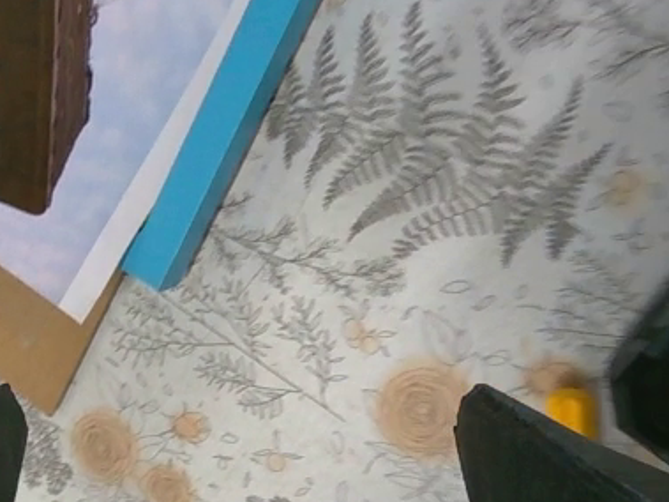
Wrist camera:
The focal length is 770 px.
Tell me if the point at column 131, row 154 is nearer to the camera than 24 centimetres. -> no
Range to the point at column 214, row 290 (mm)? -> 365 millimetres
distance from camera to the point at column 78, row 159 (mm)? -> 351 millimetres
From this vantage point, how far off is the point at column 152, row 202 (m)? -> 0.341 metres
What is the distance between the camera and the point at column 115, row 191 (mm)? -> 346 millimetres
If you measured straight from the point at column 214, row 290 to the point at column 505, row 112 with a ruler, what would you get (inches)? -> 6.0 inches
